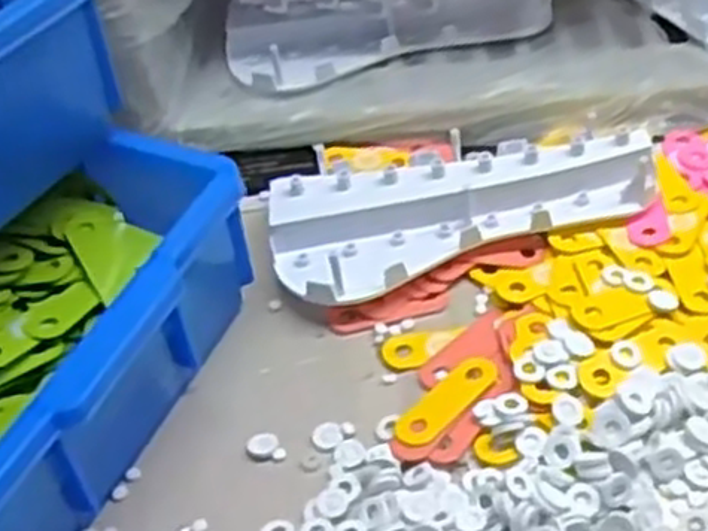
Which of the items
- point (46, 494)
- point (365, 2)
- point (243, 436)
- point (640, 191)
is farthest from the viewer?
point (365, 2)

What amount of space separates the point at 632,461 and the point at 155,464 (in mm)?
235

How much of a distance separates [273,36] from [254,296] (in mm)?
205

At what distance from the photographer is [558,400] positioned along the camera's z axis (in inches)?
19.41

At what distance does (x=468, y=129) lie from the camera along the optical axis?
655 millimetres

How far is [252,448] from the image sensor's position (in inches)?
19.99

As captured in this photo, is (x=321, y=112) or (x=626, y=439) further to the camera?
(x=321, y=112)

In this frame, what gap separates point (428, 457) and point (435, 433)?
0.014 meters

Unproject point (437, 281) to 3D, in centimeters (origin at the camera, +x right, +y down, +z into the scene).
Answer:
(4.8, 0.9, 57.4)

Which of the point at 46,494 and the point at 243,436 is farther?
the point at 243,436

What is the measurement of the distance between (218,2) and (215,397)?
0.306 metres

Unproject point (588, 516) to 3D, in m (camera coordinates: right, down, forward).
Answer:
(0.106, 0.113, 0.450)

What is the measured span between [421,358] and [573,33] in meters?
0.296

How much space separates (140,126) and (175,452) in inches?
9.33

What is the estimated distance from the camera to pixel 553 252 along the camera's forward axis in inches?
22.66

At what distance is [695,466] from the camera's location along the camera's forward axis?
1.506 feet

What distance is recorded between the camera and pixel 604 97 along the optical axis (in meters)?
0.649

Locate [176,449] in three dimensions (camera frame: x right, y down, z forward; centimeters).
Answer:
(-9.1, 9.4, 51.8)

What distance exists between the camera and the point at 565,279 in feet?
1.815

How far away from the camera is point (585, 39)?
69.7 cm

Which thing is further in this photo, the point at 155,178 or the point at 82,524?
the point at 155,178

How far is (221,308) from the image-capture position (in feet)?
1.823

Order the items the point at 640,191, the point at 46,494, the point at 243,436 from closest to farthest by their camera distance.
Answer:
1. the point at 46,494
2. the point at 243,436
3. the point at 640,191
